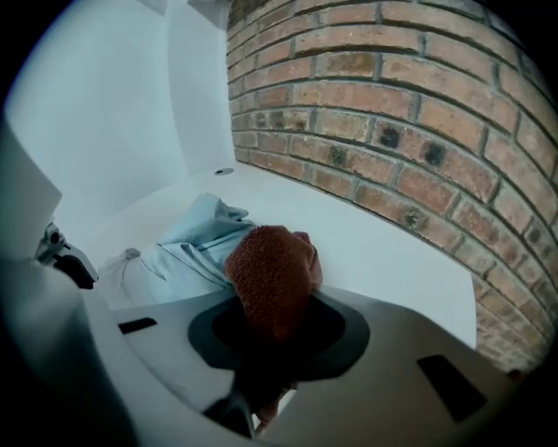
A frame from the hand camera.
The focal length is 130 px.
Q1. Give me the range from the camera to the surface at column 336, row 257. In inches, please. Digits only.
A1. 7.3

Q2. Distance of the surface at column 352, row 125 relative to the surface at column 299, row 143 (inches)? Digits only.
A2. 5.1

Q3. Quick one: depth of the surface at column 347, row 209 (inches)? Digits only.
A3. 10.6

Q4. Work out how far the surface at column 299, row 143 is from the camera's viewpoint. In inches, please. Digits only.
A4. 11.5

Q5. Checking: how far is the surface at column 315, row 196 from the surface at column 347, row 209 (inches)? Digits only.
A5. 3.1

Q6. camera to the surface at column 352, row 125 distance pls
In inches, please. Digits only.
A6. 7.6

